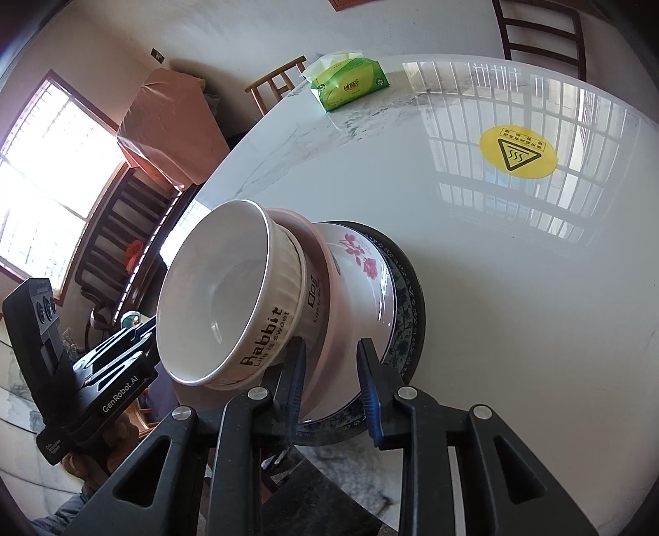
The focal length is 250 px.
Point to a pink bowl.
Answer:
(330,292)

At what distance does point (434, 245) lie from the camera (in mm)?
206

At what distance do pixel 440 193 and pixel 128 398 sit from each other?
300mm

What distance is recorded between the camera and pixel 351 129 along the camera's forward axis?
13.28 inches

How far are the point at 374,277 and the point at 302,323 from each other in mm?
87

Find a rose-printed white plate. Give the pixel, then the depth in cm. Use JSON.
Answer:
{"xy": [363, 264], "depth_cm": 20.1}

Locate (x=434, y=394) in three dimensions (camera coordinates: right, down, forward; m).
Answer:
(0.076, 0.082, 0.159)

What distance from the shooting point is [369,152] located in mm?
294

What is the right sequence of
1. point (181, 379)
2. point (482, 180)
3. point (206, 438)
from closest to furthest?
point (206, 438)
point (181, 379)
point (482, 180)

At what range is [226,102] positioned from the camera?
167.7cm

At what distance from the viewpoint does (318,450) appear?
179 millimetres

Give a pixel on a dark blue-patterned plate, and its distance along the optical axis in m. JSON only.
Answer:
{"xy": [407, 305], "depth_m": 0.164}

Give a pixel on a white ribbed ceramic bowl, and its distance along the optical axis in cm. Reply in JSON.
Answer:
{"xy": [230, 297], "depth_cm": 16.9}

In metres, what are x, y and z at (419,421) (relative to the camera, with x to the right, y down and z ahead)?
(0.027, 0.041, 0.063)

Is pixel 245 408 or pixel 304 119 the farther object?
pixel 304 119

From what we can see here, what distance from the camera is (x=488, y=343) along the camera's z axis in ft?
0.506

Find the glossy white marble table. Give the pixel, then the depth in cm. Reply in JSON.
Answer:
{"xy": [474, 256], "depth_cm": 18.4}

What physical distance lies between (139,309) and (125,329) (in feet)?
7.791

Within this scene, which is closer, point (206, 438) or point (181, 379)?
point (206, 438)

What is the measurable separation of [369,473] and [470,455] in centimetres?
14.0

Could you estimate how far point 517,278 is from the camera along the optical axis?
0.159 metres

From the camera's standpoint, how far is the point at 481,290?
172mm
